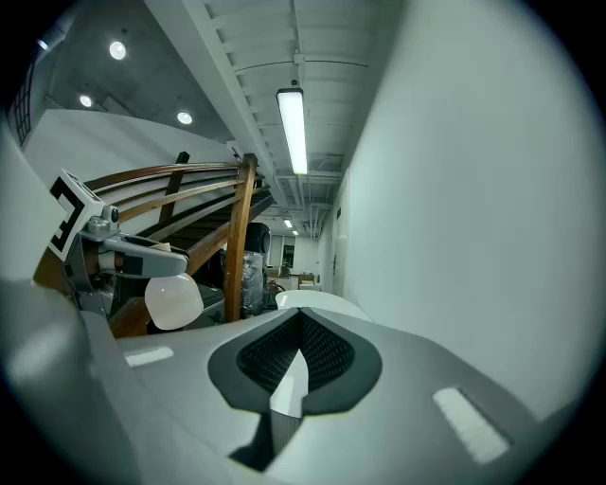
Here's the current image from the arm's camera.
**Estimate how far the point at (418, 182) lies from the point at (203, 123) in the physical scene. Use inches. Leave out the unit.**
145.2

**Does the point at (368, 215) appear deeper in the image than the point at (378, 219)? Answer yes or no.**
Yes.

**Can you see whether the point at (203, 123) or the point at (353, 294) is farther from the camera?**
point at (203, 123)

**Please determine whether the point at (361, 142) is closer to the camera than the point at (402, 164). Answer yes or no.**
No.

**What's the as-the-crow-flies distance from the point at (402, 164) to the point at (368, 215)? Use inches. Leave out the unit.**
17.3

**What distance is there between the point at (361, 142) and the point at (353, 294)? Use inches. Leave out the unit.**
49.1

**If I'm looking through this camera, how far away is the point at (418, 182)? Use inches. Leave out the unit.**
16.3

